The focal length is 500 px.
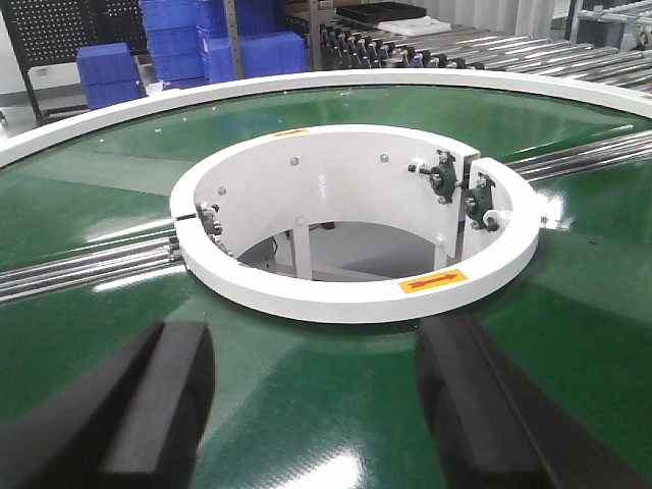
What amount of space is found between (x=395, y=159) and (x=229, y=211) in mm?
376

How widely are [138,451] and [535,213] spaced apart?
74.4 centimetres

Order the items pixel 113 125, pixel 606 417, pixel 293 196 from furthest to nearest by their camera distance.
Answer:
pixel 113 125 > pixel 293 196 > pixel 606 417

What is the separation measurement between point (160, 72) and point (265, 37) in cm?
113.2

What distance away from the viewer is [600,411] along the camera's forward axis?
0.482m

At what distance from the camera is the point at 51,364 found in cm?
58.8

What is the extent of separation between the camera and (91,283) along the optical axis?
730 millimetres

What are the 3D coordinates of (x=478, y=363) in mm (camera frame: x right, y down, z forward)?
(32, 28, 99)

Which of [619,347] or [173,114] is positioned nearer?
[619,347]

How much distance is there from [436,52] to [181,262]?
5.614ft

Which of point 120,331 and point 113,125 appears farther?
point 113,125

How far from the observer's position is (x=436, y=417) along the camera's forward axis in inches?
4.01

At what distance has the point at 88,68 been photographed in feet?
10.904

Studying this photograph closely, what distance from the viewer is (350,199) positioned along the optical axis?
1.192 meters

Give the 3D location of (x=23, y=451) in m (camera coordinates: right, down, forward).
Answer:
(-0.041, 0.032, 0.072)

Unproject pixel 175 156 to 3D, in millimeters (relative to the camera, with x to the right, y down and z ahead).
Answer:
(-318, -154, 1164)

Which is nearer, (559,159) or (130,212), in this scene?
(130,212)

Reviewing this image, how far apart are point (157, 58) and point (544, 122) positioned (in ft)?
9.039

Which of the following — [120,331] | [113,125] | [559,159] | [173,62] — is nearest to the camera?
[120,331]

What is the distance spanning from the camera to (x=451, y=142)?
1.007 meters

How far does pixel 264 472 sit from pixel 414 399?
161 millimetres

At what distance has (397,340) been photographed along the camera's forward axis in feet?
1.908

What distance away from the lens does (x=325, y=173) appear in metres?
1.165
